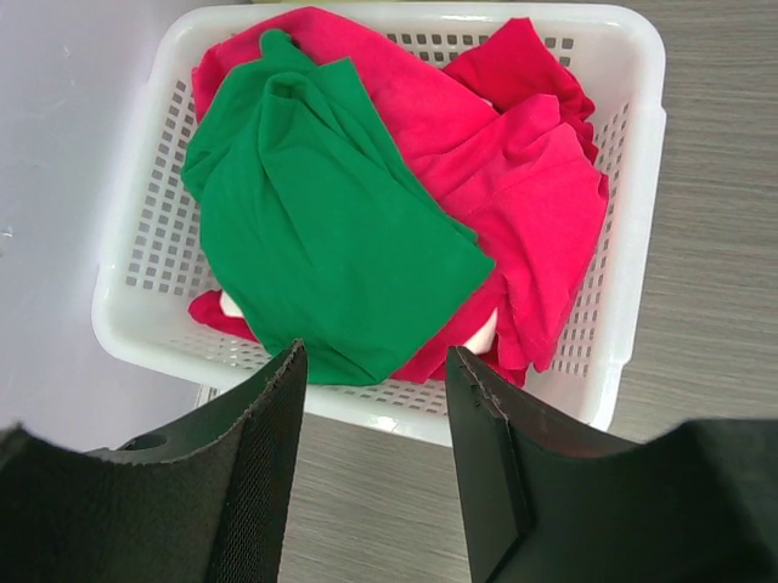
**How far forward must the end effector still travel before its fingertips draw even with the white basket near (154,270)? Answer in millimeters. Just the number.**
171

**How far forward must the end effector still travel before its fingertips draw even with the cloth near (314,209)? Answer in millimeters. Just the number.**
148

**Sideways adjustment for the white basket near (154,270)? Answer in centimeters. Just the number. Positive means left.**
+17.9

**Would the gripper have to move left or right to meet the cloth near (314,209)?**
left

